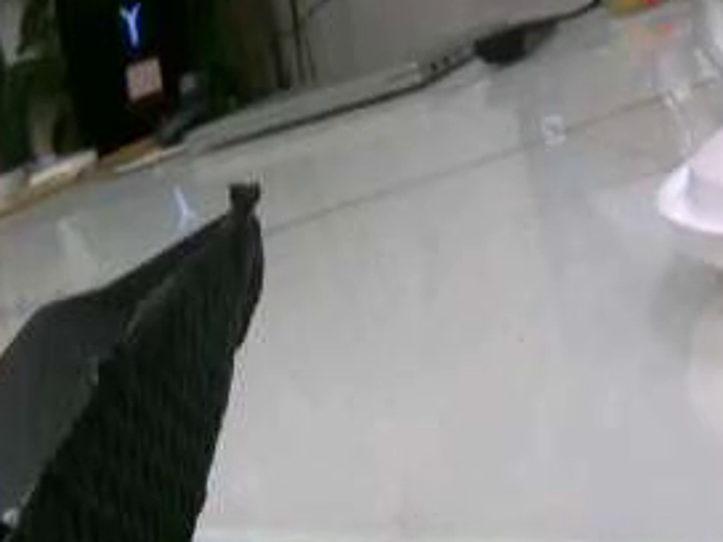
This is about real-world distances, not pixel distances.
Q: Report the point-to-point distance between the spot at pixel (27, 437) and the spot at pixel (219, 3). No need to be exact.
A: 2888 mm.
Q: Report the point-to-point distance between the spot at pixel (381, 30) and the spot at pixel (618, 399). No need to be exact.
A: 2821 mm.
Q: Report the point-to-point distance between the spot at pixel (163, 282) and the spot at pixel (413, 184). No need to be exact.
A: 350 mm.
